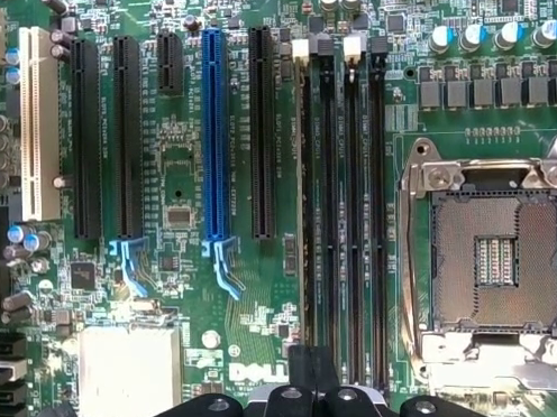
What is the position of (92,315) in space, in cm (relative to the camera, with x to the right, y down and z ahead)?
(-8.8, 5.0, 20.8)

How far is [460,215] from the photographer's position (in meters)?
0.184

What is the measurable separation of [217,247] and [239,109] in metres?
0.062

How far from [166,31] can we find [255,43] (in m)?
0.045

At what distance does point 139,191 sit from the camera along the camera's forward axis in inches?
7.90

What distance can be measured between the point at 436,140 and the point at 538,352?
0.096m

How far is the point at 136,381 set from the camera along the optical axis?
0.647ft

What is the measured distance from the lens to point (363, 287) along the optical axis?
0.623ft

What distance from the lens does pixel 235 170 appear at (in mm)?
197

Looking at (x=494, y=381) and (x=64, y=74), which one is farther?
(x=64, y=74)

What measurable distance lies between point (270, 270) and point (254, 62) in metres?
0.091

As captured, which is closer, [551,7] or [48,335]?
[551,7]

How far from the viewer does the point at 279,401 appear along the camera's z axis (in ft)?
0.315

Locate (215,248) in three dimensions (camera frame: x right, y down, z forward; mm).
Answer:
(-26, 16, 184)

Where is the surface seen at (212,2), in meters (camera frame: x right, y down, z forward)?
(-0.030, -0.093, 0.195)

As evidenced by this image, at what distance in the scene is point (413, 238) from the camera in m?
0.187

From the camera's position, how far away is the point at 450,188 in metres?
0.184

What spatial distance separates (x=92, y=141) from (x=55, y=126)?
2.0 centimetres

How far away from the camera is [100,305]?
20.7 cm

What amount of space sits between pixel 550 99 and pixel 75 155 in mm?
202

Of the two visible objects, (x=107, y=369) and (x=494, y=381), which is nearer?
(x=494, y=381)
